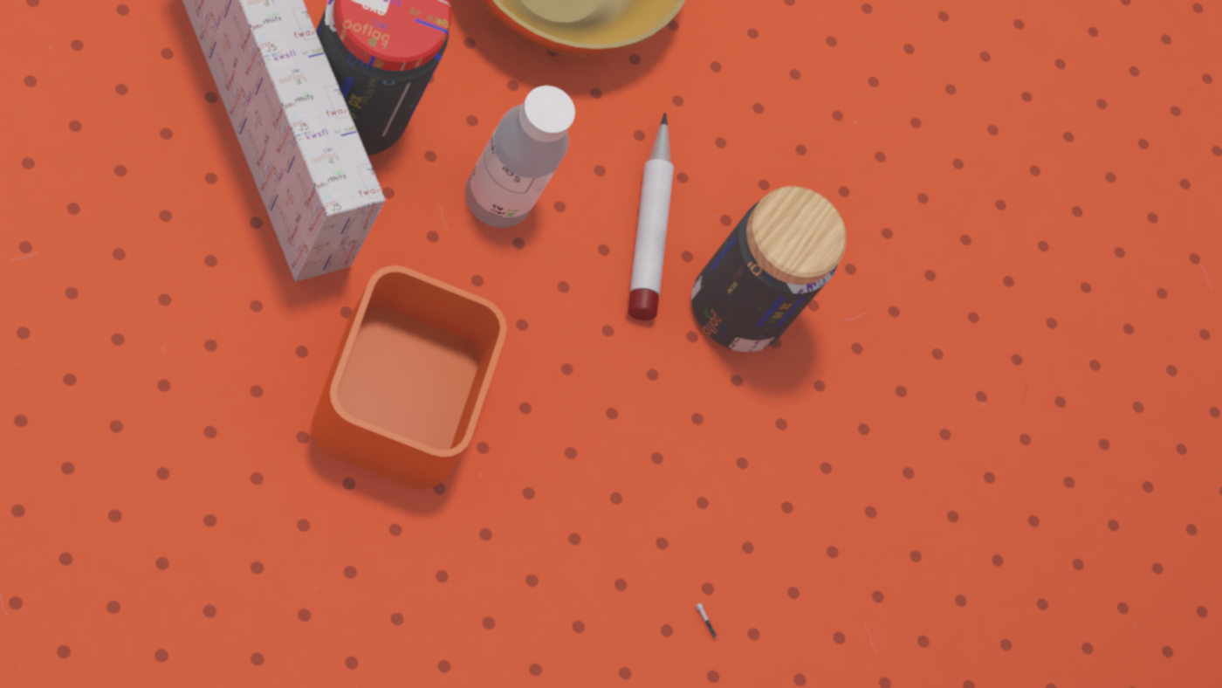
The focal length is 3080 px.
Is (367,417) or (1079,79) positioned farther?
(1079,79)

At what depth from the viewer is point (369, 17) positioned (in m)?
1.762

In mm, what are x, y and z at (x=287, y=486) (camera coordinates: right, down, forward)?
(-187, 82, 1776)

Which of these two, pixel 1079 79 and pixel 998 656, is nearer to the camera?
pixel 998 656

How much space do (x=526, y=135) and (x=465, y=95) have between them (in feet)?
0.422

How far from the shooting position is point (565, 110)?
1.786 metres

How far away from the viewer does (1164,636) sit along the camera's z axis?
1.903 meters

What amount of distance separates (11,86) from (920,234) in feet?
1.891

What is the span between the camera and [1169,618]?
1.909 m

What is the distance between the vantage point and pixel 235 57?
5.953 ft

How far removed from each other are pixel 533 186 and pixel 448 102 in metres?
0.107

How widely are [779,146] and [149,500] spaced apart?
476 millimetres

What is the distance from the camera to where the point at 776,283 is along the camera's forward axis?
180.4cm

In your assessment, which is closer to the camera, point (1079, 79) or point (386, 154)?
point (386, 154)

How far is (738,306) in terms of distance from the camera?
1.840 m

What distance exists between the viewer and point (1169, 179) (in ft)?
6.679

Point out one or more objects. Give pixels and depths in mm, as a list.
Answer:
- bolt [706,619]: 1815 mm
- jar [383,60]: 1758 mm

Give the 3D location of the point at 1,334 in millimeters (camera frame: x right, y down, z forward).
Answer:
(-349, -5, 1762)
